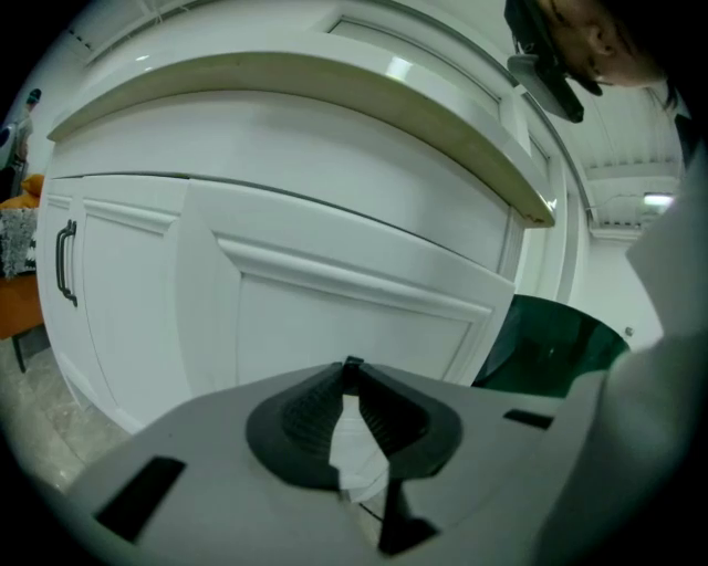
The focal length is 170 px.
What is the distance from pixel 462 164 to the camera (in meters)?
0.130

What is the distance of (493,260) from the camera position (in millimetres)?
163

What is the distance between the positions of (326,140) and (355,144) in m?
0.023

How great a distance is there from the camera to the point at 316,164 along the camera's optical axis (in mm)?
109

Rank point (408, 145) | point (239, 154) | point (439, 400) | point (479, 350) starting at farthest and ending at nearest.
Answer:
point (479, 350), point (408, 145), point (239, 154), point (439, 400)

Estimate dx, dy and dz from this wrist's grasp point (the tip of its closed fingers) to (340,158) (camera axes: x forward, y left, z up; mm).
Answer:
(1, 17, 149)

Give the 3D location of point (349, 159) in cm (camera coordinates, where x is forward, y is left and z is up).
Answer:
(11.3, 0.2, 9.6)

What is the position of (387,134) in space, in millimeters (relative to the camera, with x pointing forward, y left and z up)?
(113, -30, 127)

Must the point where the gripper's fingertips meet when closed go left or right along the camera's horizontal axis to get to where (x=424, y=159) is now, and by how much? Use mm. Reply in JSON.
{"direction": "right", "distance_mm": 57}

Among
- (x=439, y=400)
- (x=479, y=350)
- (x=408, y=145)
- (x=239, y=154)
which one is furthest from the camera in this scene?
(x=479, y=350)

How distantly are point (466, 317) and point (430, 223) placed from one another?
0.092 meters

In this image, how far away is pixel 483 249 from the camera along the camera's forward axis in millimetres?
156

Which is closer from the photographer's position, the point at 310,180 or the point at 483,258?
the point at 310,180

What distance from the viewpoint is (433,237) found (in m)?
0.139

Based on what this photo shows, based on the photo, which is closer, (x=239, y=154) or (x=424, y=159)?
(x=239, y=154)

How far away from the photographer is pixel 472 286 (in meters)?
0.131

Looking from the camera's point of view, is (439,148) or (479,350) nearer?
(439,148)

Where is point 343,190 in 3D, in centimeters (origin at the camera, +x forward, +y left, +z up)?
(11.7, 0.6, 7.0)

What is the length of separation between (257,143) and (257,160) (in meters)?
0.016

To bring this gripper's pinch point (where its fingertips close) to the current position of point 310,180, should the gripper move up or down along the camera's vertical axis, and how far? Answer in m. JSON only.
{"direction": "up", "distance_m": 0.129}

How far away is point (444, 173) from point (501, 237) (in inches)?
4.32

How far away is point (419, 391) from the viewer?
0.211 feet

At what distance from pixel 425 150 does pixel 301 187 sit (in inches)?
4.57

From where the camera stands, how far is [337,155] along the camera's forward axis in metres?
0.110

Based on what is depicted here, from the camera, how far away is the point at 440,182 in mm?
131

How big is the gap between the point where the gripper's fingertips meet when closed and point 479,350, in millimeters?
132

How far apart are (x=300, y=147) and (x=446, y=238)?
0.146 m
